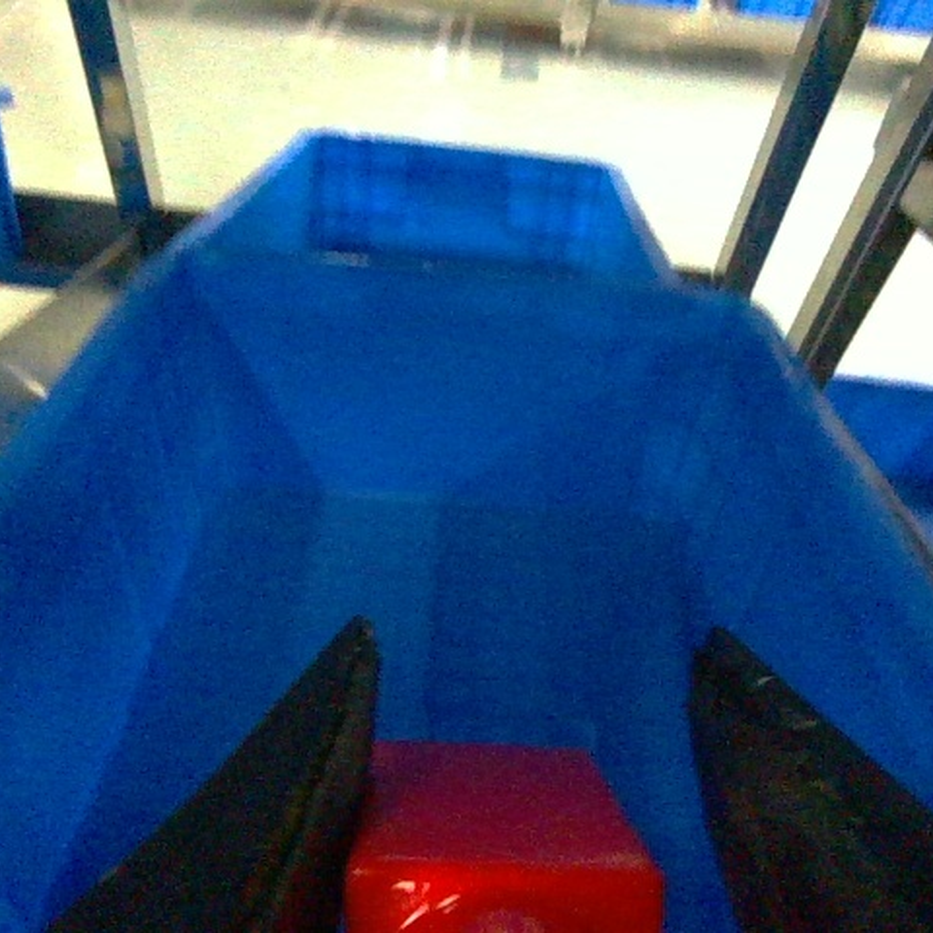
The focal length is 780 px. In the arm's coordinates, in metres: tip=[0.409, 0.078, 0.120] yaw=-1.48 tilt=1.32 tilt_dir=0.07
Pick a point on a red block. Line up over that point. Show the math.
Red block: at (504, 846)
Where the gripper would land: below the image
Error right in the image ≈ -0.004 m
Error up in the image ≈ -0.027 m, ignoring height (the point only appears above the landing spot because of the viewpoint)
Image right, in the arm's axes = (cos(yaw), sin(yaw)) = (cos(-1.48), sin(-1.48)) = (0.091, -0.996)
Image up, in the arm's axes = (-sin(yaw), cos(yaw)) = (0.996, 0.091)
Move = error right · image right + error up · image up = -0.004 · (0.091, -0.996) + (-0.027) · (0.996, 0.091) = (-0.027, 0.002) m
New position = tip + move = (0.409, 0.078) + (-0.027, 0.002) = (0.382, 0.080) m
Length of the move = √((-0.027)² + 0.002²) = 0.027 m
Lined up already (within 0.02 m)? 0.027 ≥ 0.02, so no
